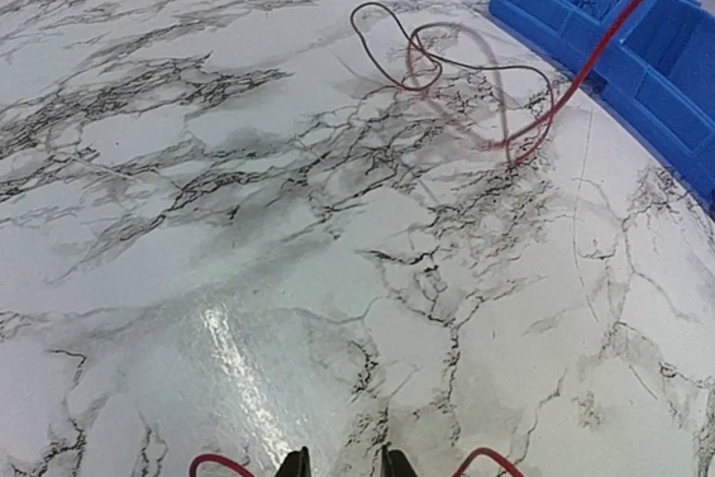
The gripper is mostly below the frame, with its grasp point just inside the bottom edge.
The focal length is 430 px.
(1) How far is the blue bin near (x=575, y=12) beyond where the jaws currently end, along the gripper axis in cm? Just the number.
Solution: 27.9
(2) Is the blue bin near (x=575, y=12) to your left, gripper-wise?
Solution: No
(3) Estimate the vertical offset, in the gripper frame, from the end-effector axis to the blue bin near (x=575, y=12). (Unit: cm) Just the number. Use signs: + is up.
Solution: 14.9
